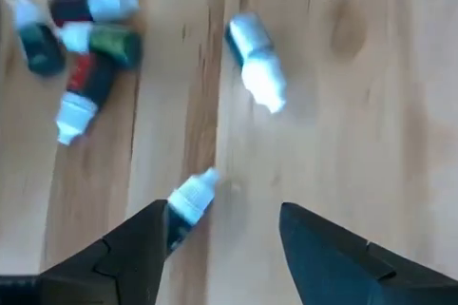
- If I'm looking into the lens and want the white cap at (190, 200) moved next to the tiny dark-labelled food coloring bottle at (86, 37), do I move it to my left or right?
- right
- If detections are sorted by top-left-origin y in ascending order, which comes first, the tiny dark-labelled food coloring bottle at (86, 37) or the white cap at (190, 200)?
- the tiny dark-labelled food coloring bottle
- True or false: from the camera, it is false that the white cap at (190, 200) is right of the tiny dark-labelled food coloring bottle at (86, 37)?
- false
